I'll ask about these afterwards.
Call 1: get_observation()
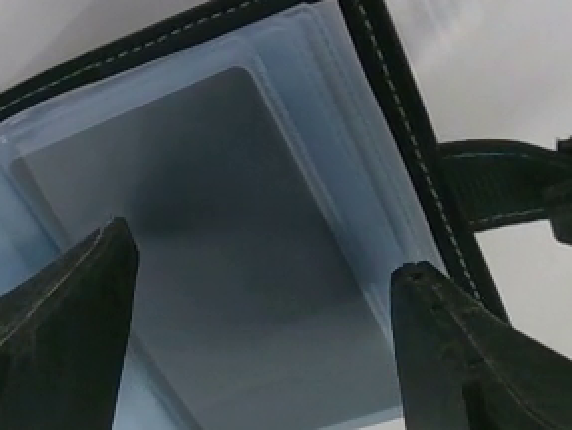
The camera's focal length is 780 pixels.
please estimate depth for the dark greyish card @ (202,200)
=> 15.4 cm
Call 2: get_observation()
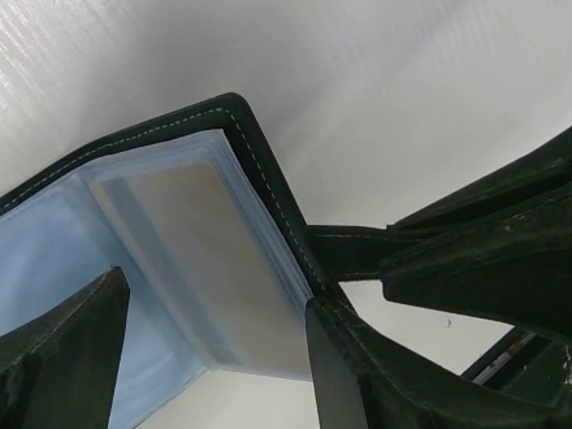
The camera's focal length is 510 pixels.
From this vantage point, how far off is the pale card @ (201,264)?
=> 15.7 cm
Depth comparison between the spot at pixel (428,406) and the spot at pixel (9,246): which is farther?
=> the spot at pixel (9,246)
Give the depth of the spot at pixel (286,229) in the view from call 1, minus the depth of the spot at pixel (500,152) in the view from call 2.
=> -10.1 cm
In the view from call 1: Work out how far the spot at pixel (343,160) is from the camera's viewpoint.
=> 14.3 cm
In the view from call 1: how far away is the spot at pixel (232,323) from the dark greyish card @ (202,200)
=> 2.9 cm
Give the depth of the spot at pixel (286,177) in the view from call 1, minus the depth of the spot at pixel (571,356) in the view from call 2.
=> -17.5 cm
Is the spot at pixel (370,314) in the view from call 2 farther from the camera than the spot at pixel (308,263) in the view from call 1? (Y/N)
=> Y
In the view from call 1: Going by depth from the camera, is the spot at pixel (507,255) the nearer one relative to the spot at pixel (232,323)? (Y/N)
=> N
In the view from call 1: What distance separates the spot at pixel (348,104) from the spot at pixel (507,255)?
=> 10.6 cm
